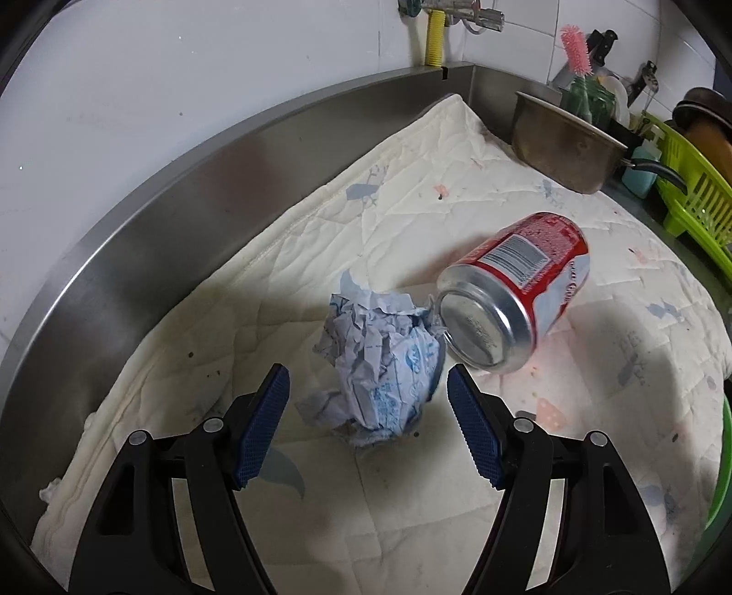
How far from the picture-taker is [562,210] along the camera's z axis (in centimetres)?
26.1

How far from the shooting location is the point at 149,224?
0.08m

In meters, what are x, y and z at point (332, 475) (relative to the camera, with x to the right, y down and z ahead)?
(-0.018, 0.092, 0.123)

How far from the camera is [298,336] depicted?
168mm

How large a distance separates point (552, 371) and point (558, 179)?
28.3 cm

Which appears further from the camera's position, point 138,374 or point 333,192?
point 333,192

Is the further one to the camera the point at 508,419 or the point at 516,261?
the point at 516,261

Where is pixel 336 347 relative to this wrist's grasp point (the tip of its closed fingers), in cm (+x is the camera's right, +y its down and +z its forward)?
(-1.4, -1.3, -1.2)

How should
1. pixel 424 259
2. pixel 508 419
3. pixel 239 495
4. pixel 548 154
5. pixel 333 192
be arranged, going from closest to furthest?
pixel 508 419, pixel 239 495, pixel 333 192, pixel 424 259, pixel 548 154

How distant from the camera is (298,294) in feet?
0.58

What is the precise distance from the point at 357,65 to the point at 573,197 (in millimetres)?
302

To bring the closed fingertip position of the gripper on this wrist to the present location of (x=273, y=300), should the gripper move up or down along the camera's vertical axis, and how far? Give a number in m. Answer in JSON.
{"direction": "up", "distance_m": 0.032}

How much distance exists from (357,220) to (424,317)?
0.373ft

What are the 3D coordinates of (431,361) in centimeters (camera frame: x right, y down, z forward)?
(2.7, 2.8, 11.8)

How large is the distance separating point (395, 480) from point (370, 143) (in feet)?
0.75

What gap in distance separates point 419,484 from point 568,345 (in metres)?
0.14

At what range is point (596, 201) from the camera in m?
0.28

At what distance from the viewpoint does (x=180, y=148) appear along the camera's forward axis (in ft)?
0.33

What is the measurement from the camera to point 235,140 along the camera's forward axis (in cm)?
10.6

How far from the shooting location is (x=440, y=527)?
104mm

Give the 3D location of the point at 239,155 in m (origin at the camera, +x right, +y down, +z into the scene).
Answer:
(-0.060, -0.065, 0.110)

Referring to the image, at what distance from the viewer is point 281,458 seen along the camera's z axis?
127 mm

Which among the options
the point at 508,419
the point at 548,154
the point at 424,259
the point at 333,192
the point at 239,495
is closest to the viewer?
the point at 508,419

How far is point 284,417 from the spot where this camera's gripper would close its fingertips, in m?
0.06

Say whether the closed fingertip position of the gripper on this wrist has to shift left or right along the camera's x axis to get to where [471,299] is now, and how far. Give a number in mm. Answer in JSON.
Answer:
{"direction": "right", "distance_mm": 47}

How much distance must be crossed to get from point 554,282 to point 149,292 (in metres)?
0.19

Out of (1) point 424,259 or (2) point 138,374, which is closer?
(2) point 138,374
